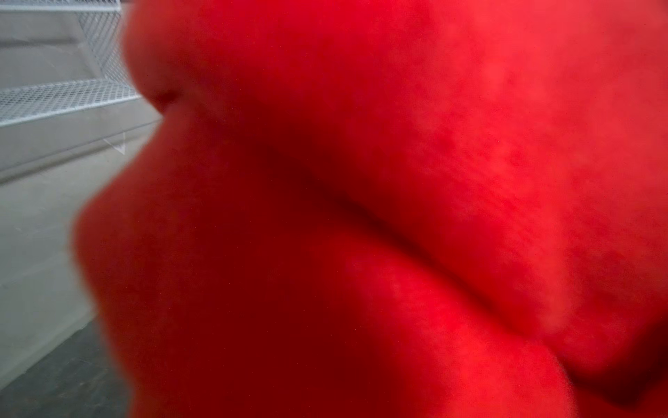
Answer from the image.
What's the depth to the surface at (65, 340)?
It's 35.2 centimetres away.

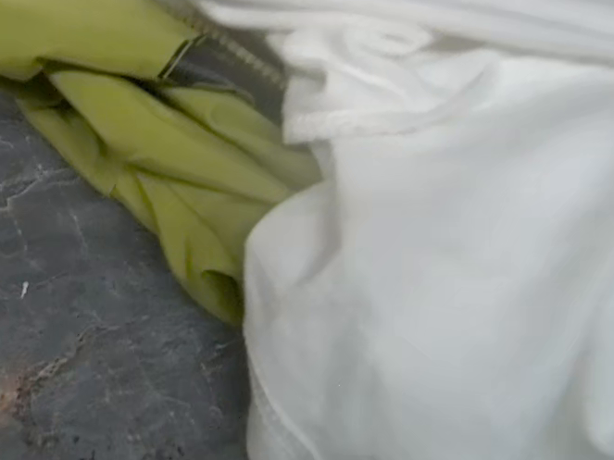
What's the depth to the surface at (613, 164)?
It's 15.2 centimetres away.

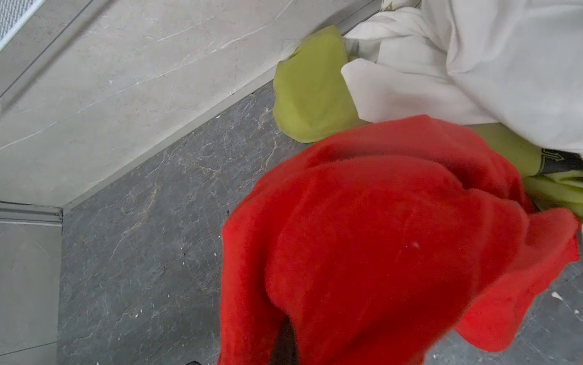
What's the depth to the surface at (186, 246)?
It's 50.4 centimetres away.

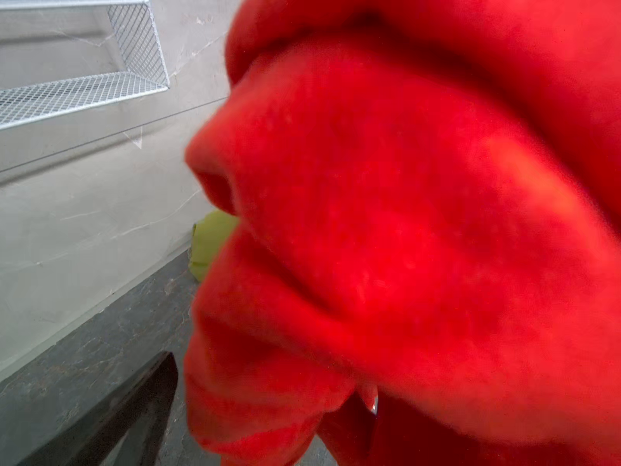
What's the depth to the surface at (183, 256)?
It's 51.4 centimetres away.

